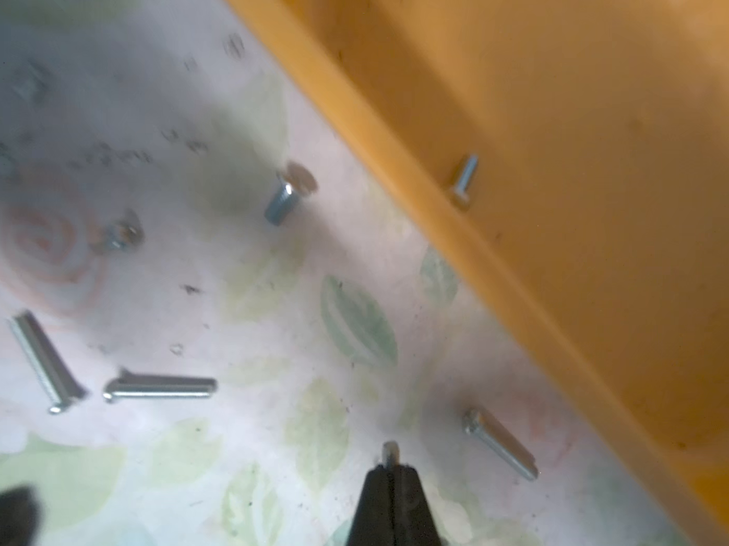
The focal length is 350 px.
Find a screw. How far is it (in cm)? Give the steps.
Location: (480, 425)
Endpoints: (466, 412), (538, 474)
Apparent size = √((538 - 466)² + (474 - 412)²) = 95 px
True size ≈ 3.5 cm
Depth = focal length · true size / apparent size = 350 · 3.5 / 95 = 12.9 cm
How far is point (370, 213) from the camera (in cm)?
11.8
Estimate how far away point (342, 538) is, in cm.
12.8
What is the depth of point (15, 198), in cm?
11.0
